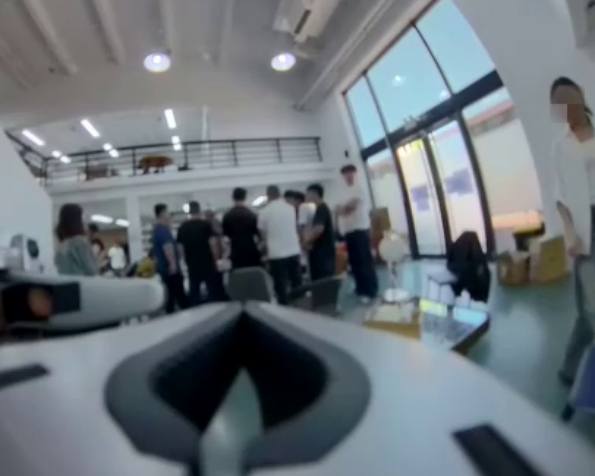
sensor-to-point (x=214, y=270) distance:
2.52m.
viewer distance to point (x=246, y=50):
4.32m.
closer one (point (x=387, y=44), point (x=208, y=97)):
Point (x=387, y=44).
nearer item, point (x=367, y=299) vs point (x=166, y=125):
Point (x=367, y=299).
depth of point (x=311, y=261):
2.86m.
